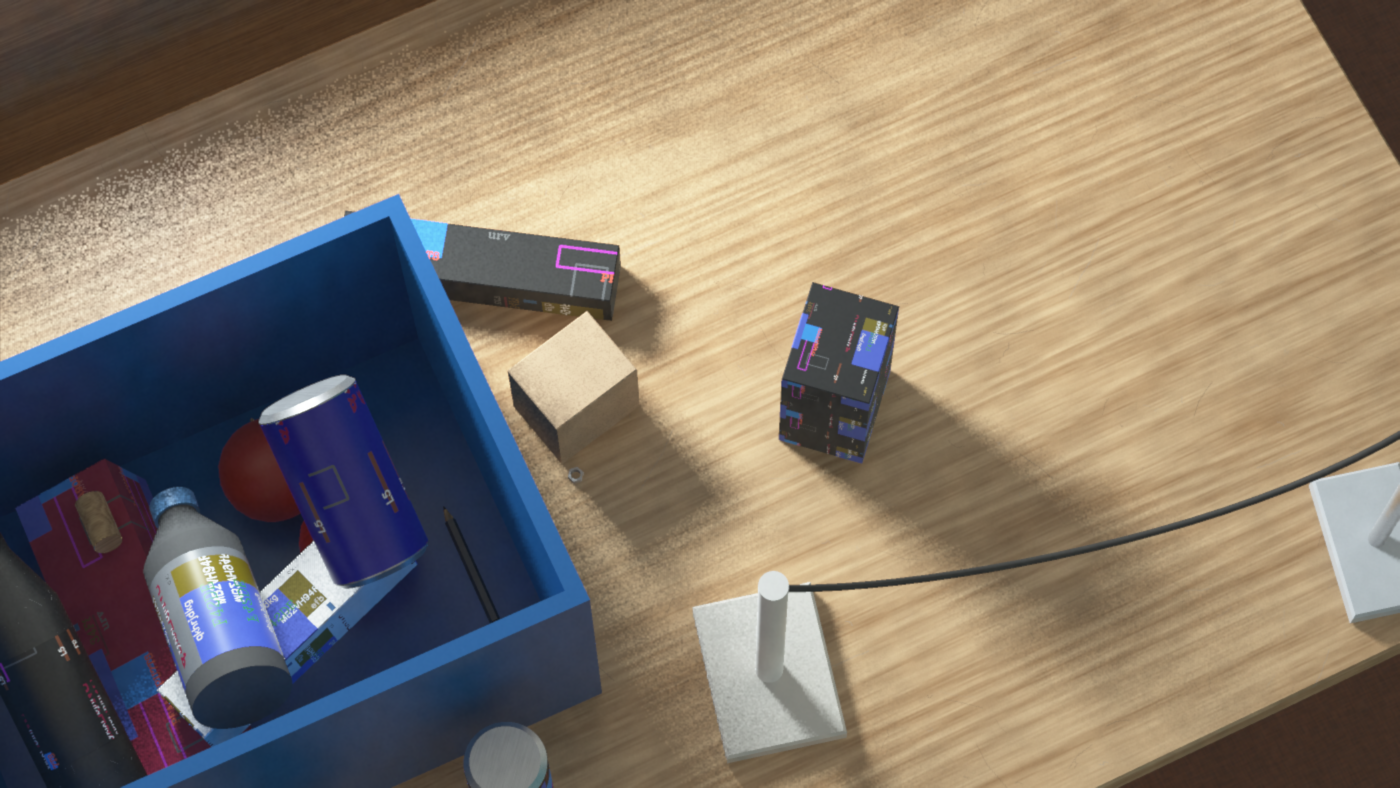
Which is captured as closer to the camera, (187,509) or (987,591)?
(187,509)

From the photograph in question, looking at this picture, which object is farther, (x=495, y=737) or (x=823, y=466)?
(x=823, y=466)

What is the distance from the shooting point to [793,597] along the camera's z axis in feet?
7.329

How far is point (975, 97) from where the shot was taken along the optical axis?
2379 millimetres

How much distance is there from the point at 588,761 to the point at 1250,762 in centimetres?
83.5

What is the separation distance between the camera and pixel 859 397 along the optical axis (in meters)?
2.170

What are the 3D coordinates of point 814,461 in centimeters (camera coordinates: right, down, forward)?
(7.9, 4.7, 228.4)

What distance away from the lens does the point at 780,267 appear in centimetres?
233.4

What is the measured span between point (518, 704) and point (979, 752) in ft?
1.028

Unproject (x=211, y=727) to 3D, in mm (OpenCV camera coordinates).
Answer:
(-305, 208, 2056)

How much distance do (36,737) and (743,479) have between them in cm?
51.7

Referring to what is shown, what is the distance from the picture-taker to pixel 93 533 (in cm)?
216.0

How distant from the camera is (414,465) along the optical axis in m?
2.281

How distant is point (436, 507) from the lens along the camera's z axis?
2271mm

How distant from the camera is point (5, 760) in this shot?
2210 millimetres

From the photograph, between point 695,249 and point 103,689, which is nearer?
point 103,689

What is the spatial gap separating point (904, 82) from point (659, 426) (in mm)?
318
